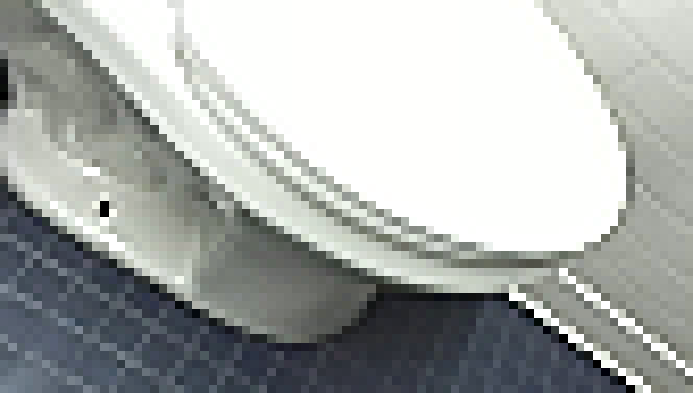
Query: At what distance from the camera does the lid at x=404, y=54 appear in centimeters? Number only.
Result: 68.9
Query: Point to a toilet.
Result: x=154, y=213
